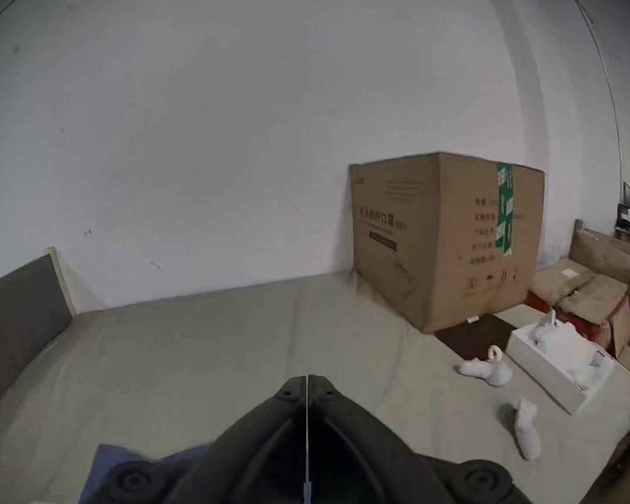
Q1. Tell me: the spot at pixel column 351, row 131 or the spot at pixel column 388, row 364, which is nearer the camera?
A1. The spot at pixel column 388, row 364

Q2. Tell me: the spot at pixel column 294, row 194 or the spot at pixel column 244, row 314, which is nearer the camera?
A2. The spot at pixel column 244, row 314

Q3. Tell me: the spot at pixel column 315, row 189 or the spot at pixel column 395, row 415, which is nearer the camera?
A3. The spot at pixel column 395, row 415

